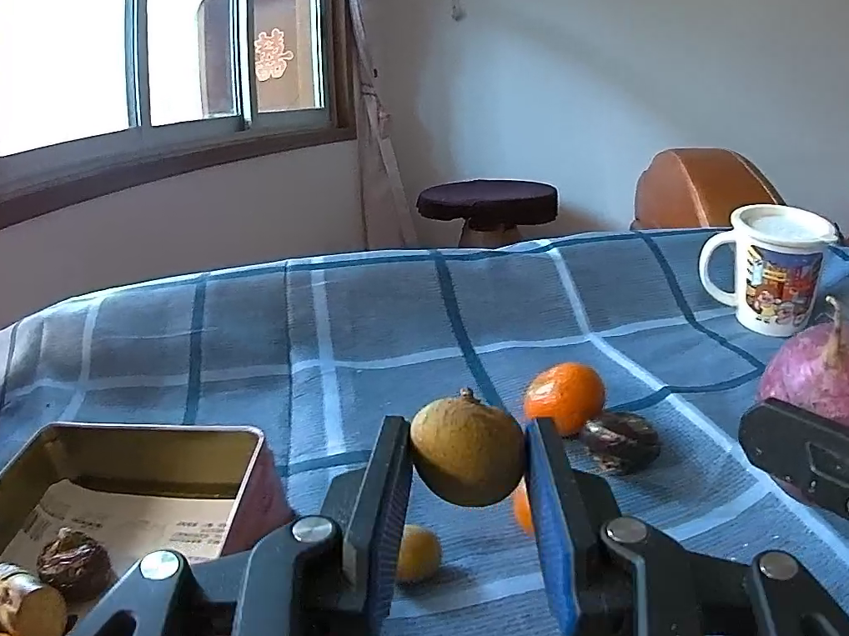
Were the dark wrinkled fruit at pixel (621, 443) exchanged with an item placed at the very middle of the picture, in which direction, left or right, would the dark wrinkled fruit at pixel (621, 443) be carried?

Left.

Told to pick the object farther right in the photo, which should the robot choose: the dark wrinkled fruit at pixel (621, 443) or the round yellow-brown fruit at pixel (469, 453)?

The dark wrinkled fruit.

